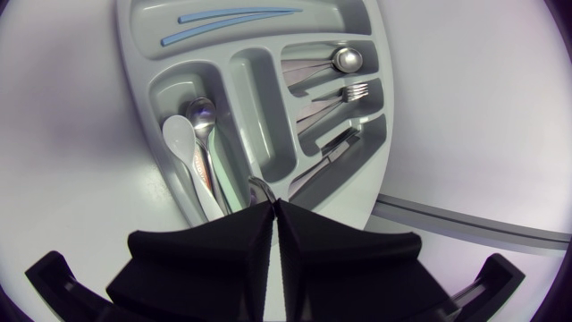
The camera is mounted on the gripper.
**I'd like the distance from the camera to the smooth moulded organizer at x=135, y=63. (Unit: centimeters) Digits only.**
10.6

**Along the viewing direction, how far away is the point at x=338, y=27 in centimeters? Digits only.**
30.0

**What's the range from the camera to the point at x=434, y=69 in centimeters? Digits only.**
42.5

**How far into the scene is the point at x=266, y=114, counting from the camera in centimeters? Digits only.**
19.9

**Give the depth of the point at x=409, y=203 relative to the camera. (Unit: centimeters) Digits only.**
47.2

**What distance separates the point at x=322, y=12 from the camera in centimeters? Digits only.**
26.8

